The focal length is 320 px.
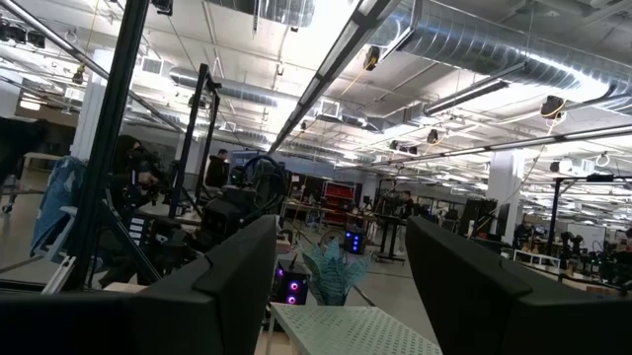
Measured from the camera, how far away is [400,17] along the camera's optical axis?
89.62 inches

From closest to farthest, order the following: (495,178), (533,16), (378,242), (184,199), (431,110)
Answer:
1. (184,199)
2. (533,16)
3. (431,110)
4. (495,178)
5. (378,242)

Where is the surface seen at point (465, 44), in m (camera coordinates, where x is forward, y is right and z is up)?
(2.463, 1.166, 1.013)

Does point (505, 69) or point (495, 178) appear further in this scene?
point (495, 178)

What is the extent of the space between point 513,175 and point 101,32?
616.3cm

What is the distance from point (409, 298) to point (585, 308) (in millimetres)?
4686

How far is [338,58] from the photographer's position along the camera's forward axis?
2665 mm

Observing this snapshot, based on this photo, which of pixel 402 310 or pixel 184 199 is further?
pixel 402 310

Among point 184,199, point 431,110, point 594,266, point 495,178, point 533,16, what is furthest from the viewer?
point 495,178

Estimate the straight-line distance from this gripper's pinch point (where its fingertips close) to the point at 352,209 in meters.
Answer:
5.521

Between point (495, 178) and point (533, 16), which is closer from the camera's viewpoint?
point (533, 16)

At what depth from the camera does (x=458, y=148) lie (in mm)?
5655

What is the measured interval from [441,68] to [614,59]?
1.521 m

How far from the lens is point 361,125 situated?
5.444 metres

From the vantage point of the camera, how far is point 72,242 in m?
0.675

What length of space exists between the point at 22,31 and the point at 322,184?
468.7cm

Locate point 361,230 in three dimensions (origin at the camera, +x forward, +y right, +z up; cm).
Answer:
(559.3, 82.3, -94.6)

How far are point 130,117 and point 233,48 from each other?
2.245 meters

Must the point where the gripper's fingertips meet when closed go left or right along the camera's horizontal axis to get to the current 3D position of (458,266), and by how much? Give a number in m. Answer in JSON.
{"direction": "right", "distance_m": 0.023}

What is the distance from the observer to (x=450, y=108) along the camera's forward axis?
4.684 m

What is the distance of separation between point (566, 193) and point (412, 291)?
8.330 feet

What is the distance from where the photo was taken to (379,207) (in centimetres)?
563.3

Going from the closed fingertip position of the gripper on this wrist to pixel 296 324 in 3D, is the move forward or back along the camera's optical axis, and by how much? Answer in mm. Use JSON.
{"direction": "forward", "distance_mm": 356}

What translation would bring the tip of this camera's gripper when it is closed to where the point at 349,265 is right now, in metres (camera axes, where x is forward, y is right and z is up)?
(0.584, 0.064, -0.176)

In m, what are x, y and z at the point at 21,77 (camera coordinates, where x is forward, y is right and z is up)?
(4.695, -4.322, 1.451)

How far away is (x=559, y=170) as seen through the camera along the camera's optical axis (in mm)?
5014

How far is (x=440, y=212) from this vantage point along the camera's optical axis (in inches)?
219.41
